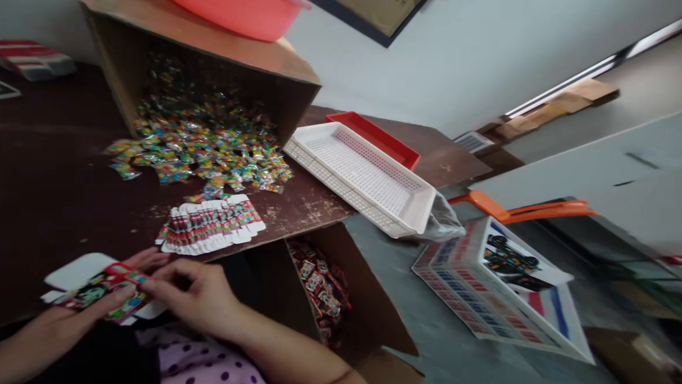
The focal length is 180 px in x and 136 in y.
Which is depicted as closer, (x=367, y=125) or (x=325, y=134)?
(x=325, y=134)

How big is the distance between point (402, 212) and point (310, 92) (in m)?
0.619

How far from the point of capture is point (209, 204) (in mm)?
354

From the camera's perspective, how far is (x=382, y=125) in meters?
1.586

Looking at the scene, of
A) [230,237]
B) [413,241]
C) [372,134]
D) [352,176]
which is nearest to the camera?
[230,237]

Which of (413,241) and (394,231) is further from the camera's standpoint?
(413,241)

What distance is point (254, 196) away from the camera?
0.458 m

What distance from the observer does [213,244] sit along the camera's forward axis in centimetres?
31.0

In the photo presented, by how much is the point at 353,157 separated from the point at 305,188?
412 mm

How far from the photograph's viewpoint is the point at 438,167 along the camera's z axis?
150.4 centimetres

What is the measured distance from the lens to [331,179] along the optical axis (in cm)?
62.5

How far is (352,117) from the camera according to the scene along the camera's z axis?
3.853 feet

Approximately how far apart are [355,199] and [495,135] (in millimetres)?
4698

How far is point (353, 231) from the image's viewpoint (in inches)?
61.26

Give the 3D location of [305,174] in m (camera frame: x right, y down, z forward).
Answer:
(-0.126, -0.083, 0.628)

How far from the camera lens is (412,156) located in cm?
120.7

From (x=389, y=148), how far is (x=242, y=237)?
3.543ft

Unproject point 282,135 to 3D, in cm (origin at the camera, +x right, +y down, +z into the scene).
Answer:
(-19.7, -25.7, 57.5)

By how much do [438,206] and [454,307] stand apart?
2.975 ft

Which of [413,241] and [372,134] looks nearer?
[372,134]

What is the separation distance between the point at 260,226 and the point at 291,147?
1.257 ft

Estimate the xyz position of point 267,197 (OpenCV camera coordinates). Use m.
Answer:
(-0.208, 0.022, 0.479)

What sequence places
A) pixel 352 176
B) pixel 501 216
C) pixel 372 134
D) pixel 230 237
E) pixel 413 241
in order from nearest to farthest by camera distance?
pixel 230 237 < pixel 352 176 < pixel 372 134 < pixel 413 241 < pixel 501 216
